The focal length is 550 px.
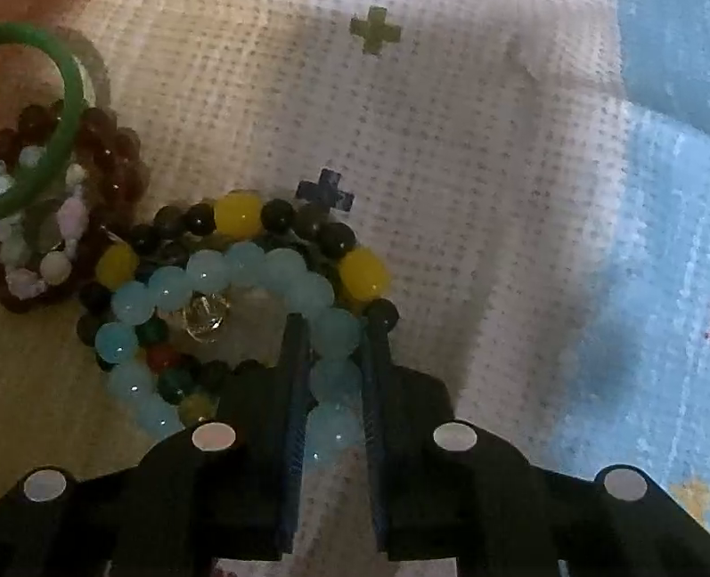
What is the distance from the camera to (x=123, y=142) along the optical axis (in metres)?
0.157

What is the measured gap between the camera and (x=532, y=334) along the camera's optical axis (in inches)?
5.53

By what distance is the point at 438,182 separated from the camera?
0.493 ft

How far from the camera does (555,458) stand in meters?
0.135

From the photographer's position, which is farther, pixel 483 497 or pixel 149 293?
pixel 149 293

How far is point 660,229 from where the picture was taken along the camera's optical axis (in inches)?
5.58

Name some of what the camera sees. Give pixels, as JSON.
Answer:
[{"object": "dark red bead bracelet", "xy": [113, 154]}, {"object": "light blue bead bracelet", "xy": [248, 263]}, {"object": "bangle", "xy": [74, 106]}]

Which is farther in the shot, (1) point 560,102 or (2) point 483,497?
(1) point 560,102

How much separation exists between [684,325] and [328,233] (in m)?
0.108

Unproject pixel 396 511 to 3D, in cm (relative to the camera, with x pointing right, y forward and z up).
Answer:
(0.6, 7.5, -3.3)

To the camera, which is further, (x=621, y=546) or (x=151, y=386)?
(x=151, y=386)

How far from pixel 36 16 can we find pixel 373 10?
0.435ft

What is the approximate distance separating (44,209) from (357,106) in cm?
10.2

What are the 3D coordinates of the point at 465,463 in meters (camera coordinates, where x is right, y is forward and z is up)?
(0.016, 0.078, -0.026)

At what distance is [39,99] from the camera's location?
0.529 ft

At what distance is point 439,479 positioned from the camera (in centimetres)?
8.0

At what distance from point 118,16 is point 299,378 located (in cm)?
15.0

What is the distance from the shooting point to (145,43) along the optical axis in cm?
16.4
